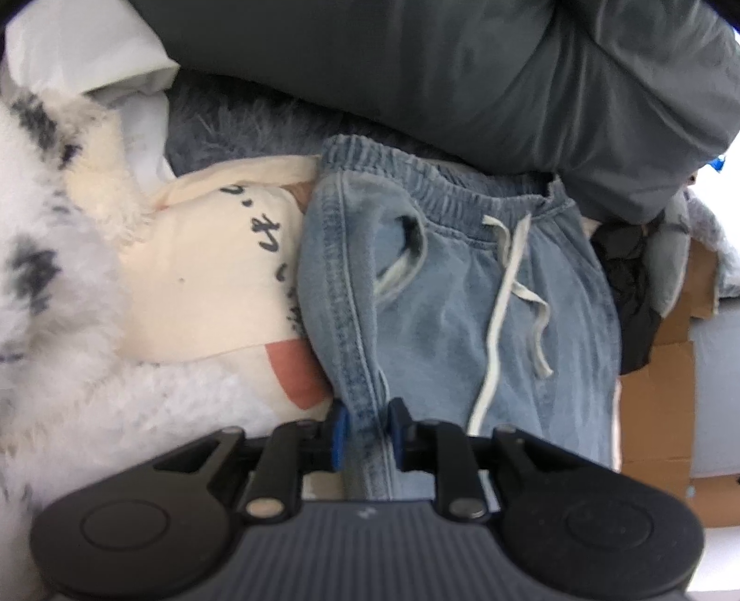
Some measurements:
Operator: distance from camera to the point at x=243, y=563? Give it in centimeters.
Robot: 4.0 cm from the camera.
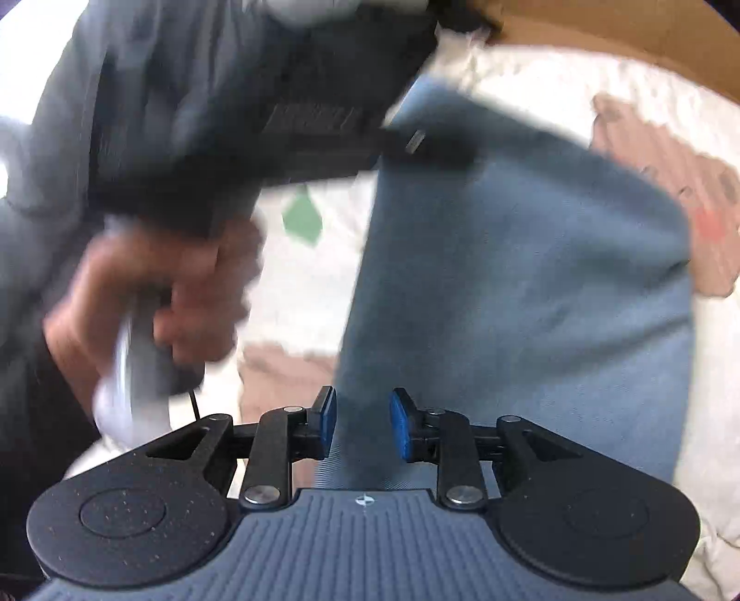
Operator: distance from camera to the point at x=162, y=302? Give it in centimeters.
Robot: 15.5 cm from the camera.
